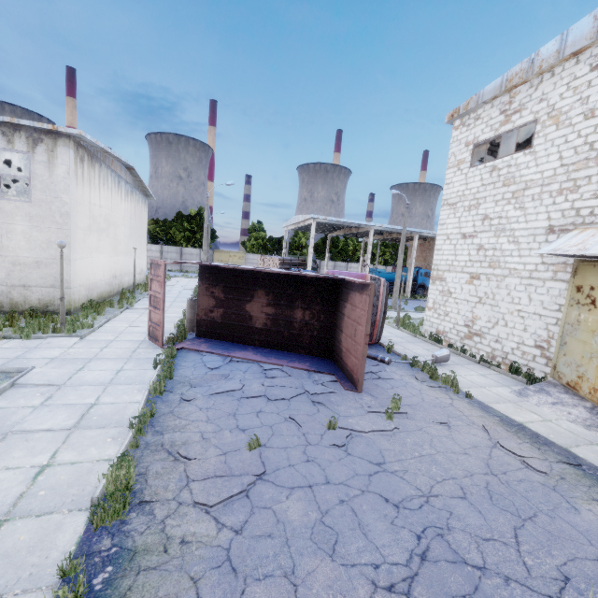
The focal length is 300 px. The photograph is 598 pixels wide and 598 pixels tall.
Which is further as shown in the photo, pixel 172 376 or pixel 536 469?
pixel 172 376

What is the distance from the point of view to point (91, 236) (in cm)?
1572

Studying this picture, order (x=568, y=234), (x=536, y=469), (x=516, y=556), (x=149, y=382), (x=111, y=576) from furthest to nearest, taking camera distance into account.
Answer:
(x=568, y=234)
(x=149, y=382)
(x=536, y=469)
(x=516, y=556)
(x=111, y=576)

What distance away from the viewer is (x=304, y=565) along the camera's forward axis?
3547mm

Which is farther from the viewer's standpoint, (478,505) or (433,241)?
(433,241)

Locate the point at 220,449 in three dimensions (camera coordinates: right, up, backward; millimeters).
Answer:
(-1448, -2768, -5484)

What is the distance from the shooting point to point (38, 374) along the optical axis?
7648 mm

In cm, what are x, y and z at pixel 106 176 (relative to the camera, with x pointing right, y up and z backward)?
(-1122, 715, -1739)

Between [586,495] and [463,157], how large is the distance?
45.3ft

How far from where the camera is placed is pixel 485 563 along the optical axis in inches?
149

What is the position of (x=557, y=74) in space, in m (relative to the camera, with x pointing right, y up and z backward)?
(8.98, 7.81, -10.39)

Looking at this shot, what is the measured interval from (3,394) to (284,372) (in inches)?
266

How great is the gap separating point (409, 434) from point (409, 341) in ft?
29.7

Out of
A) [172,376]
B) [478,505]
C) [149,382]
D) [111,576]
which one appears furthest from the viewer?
[172,376]

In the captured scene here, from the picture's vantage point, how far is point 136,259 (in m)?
25.5

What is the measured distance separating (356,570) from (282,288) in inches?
327

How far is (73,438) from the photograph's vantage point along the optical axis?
17.8ft

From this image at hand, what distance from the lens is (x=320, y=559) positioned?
364 centimetres

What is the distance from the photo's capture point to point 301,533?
13.0 feet

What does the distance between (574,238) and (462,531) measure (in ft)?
30.0

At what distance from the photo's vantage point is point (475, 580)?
3.56m

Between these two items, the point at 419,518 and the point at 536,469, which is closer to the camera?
the point at 419,518

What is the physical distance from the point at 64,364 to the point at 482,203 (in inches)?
651
